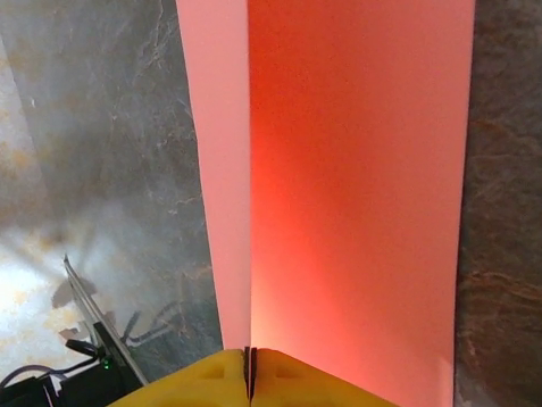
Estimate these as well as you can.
pixel <238, 105> camera depth - 128 millimeters
depth at pixel <108, 372> - 469 millimeters
camera distance pixel <428, 355> minus pixel <519, 259> - 21 millimeters
pixel <498, 121> range from camera - 67 millimeters
pixel <519, 259> distance from pixel <238, 105> - 83 millimeters
pixel <76, 385> z distance from camera - 452 millimeters
distance pixel <428, 355> to pixel <76, 385> - 458 millimeters
